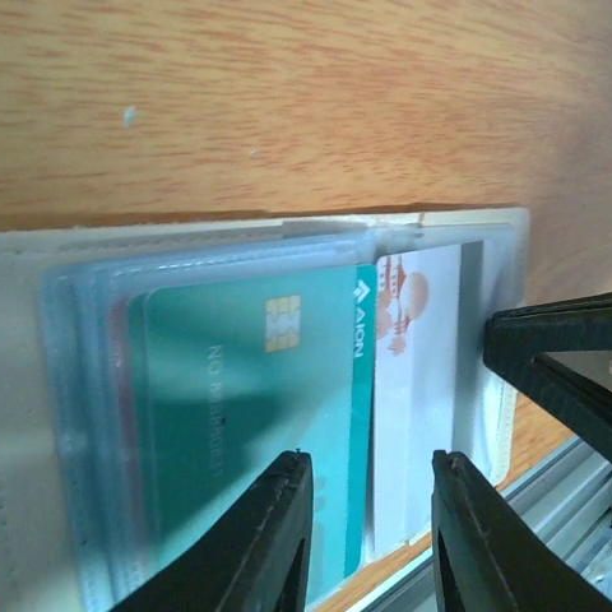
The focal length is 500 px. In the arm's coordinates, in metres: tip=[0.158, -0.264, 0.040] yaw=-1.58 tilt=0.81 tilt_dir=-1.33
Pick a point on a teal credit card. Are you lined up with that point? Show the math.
Teal credit card: at (253, 369)
Going straight down, the gripper lands at: (298, 433)
Error right in the image: about -0.010 m
Error up in the image: about 0.018 m
Image right, in the arm's axes = (cos(yaw), sin(yaw)) = (cos(-1.58), sin(-1.58)) = (-0.009, -1.000)
Image up, in the arm's axes = (-sin(yaw), cos(yaw)) = (1.000, -0.009)
Move = error right * image right + error up * image up = -0.010 * (-0.009, -1.000) + 0.018 * (1.000, -0.009) = (0.018, 0.010) m
New position = tip + move = (0.158, -0.264) + (0.018, 0.010) = (0.176, -0.254) m
Length of the move = sqrt(0.018^2 + 0.010^2) = 0.021 m
Lined up (within 0.02 m)? 0.021 >= 0.02, so no
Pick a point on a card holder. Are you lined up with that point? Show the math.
Card holder: at (21, 522)
Going straight down, the gripper lands at: (298, 433)
Error right in the image: about -0.051 m
Error up in the image: about 0.001 m
Image right, in the arm's axes = (cos(yaw), sin(yaw)) = (cos(-1.58), sin(-1.58)) = (-0.009, -1.000)
Image up, in the arm's axes = (-sin(yaw), cos(yaw)) = (1.000, -0.009)
Move = error right * image right + error up * image up = -0.051 * (-0.009, -1.000) + 0.001 * (1.000, -0.009) = (0.001, 0.051) m
New position = tip + move = (0.158, -0.264) + (0.001, 0.051) = (0.159, -0.213) m
Length of the move = sqrt(0.001^2 + 0.051^2) = 0.051 m
Lined up (within 0.02 m)? 0.051 >= 0.02, so no
